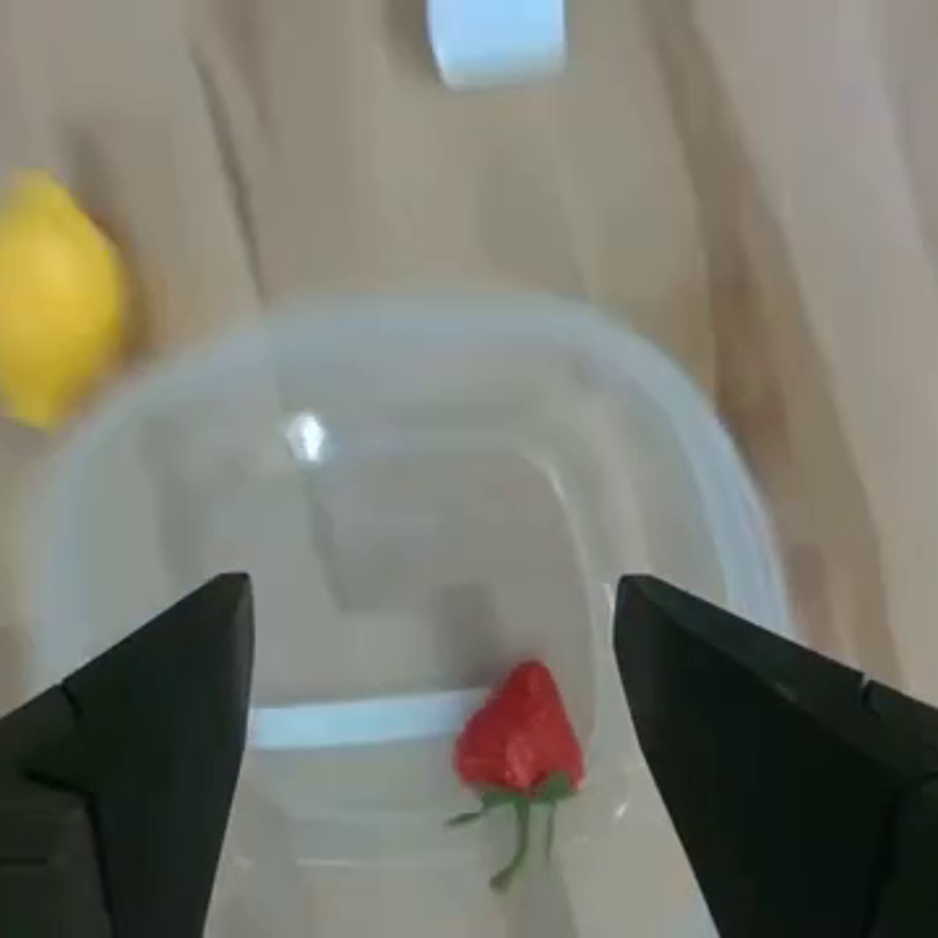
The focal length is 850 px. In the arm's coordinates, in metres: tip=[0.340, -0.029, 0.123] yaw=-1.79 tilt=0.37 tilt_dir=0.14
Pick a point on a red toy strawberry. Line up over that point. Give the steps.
Red toy strawberry: at (517, 743)
Going straight down, the gripper lands at: (473, 522)
Error right in the image ≈ 0.012 m
Error up in the image ≈ -0.055 m
Image right, in the arm's axes = (cos(yaw), sin(yaw)) = (cos(-1.79), sin(-1.79)) = (-0.217, -0.976)
Image up, in the arm's axes = (-sin(yaw), cos(yaw)) = (0.976, -0.217)
Move = error right × image right + error up × image up = 0.012 × (-0.217, -0.976) + (-0.055) × (0.976, -0.217) = (-0.056, 0.000) m
Goal = tip + move = (0.340, -0.029) + (-0.056, 0.000) = (0.284, -0.029) m
Distance to move = √((-0.056)² + 0.000²) = 0.056 m
Lined up to begin with (within 0.02 m)? 0.056 ≥ 0.02, so no
